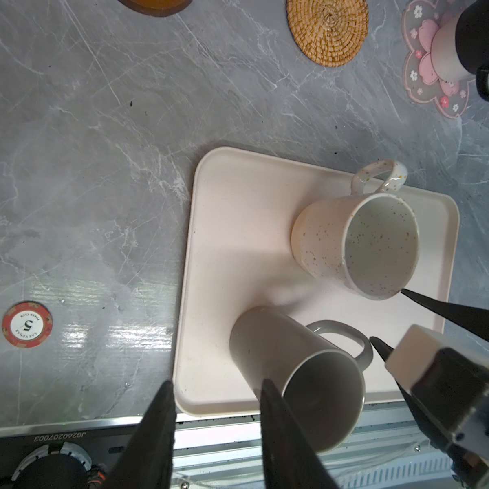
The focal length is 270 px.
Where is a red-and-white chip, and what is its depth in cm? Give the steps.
Pixel: (28, 323)
Opposite edges: (27, 302), (27, 347)
Size in pixels = 347 - 302 = 45 px
Physical size ≈ 4.0 cm
Distance from the camera = focal length · physical size / size in pixels = 270 · 4.0 / 45 = 24.0 cm
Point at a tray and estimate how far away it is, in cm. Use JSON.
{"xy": [253, 190], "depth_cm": 30.5}
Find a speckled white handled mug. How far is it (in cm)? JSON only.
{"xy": [343, 252], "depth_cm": 23.3}
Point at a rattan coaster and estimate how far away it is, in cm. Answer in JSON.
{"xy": [329, 24], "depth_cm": 31.6}
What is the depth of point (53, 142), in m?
0.250
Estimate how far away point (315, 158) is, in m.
0.328
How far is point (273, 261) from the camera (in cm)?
31.9
